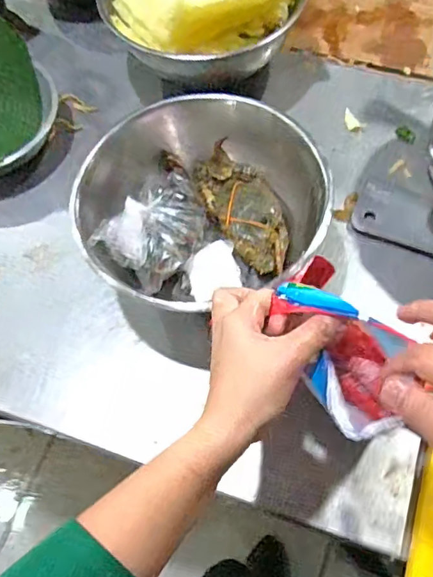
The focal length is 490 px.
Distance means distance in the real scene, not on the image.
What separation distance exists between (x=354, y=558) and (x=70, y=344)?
92.5 cm

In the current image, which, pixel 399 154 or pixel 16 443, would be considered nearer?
pixel 399 154

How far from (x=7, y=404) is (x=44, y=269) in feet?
0.564

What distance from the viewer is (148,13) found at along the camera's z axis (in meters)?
0.642

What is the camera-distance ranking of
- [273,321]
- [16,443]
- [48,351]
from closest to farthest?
1. [273,321]
2. [48,351]
3. [16,443]

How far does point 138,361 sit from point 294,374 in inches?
10.75

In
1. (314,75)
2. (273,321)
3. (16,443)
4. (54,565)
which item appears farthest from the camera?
(16,443)

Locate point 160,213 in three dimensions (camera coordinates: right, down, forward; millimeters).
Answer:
(-57, -75, 543)

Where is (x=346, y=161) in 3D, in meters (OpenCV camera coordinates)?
(0.168, -0.157, 0.643)

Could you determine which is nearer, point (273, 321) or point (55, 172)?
point (273, 321)

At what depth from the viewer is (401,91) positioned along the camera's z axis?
690mm

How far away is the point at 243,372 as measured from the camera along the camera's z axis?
0.311 meters

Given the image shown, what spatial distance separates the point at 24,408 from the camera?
0.520m

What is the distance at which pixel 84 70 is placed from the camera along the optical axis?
76.0 cm

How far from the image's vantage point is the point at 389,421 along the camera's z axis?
0.279m

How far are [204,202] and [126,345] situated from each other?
0.615 ft

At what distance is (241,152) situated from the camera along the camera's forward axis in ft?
1.982

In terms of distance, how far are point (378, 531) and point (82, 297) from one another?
1.356 feet

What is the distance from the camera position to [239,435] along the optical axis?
0.984 ft

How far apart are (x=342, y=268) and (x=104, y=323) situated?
28.2 cm

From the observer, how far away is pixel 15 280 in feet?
2.014

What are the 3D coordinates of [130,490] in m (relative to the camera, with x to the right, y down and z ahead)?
(-0.055, 0.130, 0.299)

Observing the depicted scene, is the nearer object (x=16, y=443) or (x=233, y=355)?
(x=233, y=355)
